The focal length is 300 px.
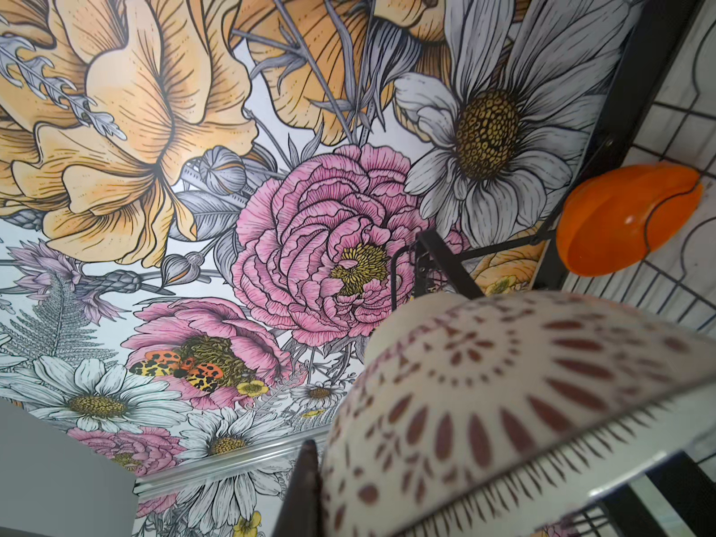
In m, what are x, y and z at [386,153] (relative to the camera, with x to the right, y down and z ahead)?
(0.031, -0.125, 0.364)

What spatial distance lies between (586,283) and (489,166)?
200mm

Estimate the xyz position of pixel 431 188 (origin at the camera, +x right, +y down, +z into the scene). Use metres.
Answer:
(0.093, -0.096, 0.409)

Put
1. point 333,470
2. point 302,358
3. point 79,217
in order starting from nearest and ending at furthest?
point 333,470 < point 79,217 < point 302,358

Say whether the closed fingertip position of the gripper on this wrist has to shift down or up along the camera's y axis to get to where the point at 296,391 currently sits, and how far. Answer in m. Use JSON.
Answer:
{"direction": "down", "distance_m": 0.200}

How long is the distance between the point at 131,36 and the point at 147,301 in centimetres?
30.0

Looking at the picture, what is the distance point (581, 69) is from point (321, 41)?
0.949 feet

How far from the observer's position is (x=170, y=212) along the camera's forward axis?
337 millimetres

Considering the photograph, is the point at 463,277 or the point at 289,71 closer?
the point at 463,277

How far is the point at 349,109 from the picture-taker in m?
0.324

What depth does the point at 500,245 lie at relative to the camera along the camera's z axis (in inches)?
14.57

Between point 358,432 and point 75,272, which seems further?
point 75,272

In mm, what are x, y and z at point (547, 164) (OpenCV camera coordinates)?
(250, -128, 436)

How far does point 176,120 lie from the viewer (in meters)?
0.285

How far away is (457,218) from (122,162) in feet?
1.370

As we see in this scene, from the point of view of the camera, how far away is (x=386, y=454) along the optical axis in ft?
0.191

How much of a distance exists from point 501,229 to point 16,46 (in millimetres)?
569

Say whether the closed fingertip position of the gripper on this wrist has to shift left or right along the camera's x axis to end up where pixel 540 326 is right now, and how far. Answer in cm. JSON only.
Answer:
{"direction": "right", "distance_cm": 4.8}

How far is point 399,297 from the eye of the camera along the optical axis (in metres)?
0.527

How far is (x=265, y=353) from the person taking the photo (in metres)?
0.535

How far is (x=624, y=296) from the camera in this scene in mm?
397

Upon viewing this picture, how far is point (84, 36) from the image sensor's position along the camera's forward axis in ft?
0.768

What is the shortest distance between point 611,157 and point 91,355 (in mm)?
729

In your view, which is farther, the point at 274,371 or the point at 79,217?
the point at 274,371

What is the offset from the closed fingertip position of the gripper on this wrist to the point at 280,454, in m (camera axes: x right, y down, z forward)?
(-0.191, 0.394, 0.645)

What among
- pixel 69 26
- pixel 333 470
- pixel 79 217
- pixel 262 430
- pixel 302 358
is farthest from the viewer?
pixel 262 430

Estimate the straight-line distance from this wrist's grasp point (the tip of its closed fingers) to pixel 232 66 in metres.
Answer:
0.311
